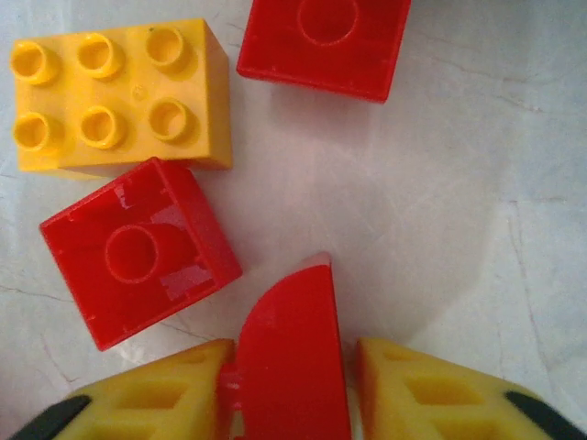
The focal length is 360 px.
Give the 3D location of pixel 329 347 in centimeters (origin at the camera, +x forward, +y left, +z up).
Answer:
(7.0, -0.8, -2.5)

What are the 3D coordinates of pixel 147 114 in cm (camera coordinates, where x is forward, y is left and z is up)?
(7.7, 3.1, 2.3)

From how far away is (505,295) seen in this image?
9.0cm

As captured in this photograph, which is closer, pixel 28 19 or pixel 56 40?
pixel 56 40

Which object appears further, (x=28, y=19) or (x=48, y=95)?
(x=28, y=19)

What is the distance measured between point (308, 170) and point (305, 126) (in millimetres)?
12

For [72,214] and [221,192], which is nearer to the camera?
[72,214]

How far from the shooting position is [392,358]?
78 millimetres

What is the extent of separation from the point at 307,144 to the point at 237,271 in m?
0.038

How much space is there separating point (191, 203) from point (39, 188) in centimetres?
5.6

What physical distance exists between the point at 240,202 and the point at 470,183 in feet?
0.197

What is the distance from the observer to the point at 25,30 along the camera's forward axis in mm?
106

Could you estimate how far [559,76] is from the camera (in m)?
0.089

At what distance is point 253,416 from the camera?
0.069 m

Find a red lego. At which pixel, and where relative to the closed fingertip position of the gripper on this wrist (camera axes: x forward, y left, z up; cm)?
[292, 312], offset (-2.1, 0.1, 1.7)

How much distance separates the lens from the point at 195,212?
0.271 feet

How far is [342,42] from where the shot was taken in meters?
0.073

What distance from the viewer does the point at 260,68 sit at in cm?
7.5
